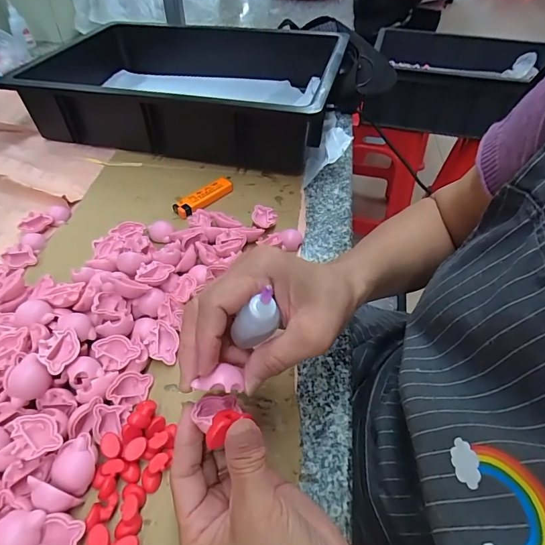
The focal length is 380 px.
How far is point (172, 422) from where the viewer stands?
0.292m

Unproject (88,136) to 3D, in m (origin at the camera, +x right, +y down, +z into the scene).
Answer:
(-0.278, -0.205, 0.554)

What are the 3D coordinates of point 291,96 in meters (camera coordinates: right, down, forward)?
(0.033, -0.325, 0.694)

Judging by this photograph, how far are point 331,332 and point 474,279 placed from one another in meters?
0.100

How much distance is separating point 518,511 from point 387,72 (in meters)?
0.785

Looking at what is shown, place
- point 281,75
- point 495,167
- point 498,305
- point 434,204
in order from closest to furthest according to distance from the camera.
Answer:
1. point 498,305
2. point 495,167
3. point 434,204
4. point 281,75

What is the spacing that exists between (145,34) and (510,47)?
129.1 centimetres

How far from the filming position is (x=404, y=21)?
1.584 meters

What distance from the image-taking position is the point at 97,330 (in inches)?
12.06

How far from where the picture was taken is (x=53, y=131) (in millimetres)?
550

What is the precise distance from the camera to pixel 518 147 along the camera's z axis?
0.886 feet

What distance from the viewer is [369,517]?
322 mm

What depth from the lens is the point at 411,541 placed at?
0.280m

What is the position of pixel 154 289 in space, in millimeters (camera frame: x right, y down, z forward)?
(-109, 16, 341)

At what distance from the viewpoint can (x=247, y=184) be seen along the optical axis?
50.6 cm

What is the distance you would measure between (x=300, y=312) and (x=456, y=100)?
1.110 meters

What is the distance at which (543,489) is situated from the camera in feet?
0.557

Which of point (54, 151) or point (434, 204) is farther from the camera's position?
point (54, 151)

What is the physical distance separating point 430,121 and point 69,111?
972mm

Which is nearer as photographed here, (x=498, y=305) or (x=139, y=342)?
(x=498, y=305)

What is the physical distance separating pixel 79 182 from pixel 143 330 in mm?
275

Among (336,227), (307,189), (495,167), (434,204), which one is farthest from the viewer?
(307,189)

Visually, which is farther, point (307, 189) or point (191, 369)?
point (307, 189)
